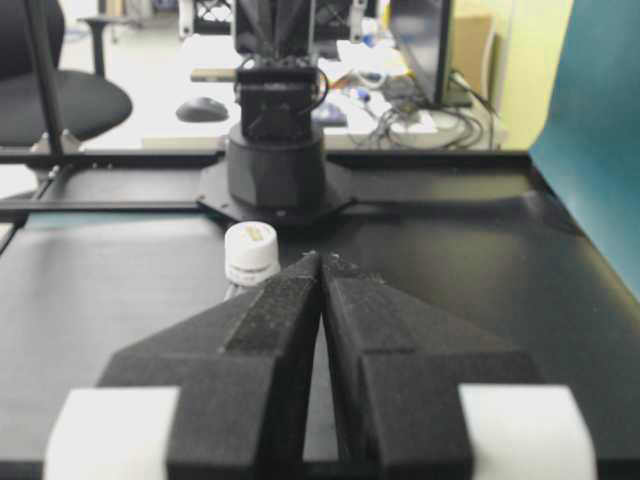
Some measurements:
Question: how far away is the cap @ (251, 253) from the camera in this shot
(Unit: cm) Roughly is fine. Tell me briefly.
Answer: Looks like 37 centimeters.

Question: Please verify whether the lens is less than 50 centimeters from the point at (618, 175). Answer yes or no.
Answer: no

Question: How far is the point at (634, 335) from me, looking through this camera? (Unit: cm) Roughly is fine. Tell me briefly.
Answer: Estimated at 62 centimeters.

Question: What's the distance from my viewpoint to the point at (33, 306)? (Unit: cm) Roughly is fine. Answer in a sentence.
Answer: It's roughly 65 centimeters from the lens.

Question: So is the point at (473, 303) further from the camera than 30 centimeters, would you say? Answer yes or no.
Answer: yes

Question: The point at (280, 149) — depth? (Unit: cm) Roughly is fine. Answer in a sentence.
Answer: The depth is 75 centimeters.

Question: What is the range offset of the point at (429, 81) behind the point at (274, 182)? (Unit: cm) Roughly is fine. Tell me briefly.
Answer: Roughly 44 centimeters farther from the camera.

